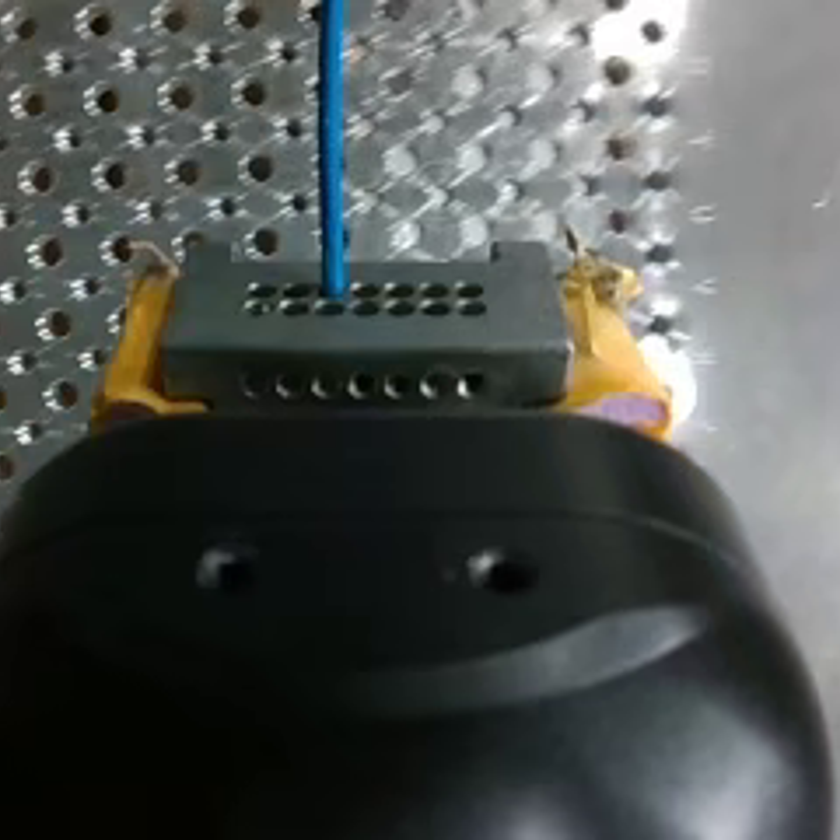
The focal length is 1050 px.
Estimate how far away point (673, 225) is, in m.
0.297
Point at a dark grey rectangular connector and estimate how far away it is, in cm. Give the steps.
Location: (446, 334)
Edges: (165, 328), (564, 323)
Span in pixels = sqrt((564 - 165)^2 + (328 - 323)^2) = 399 px
Real span ≈ 4.7 cm
Depth = focal length * real span / span in pixels = 1050 * 4.7 / 399 = 12.4 cm
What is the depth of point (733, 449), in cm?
30.6
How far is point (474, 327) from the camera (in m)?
0.123
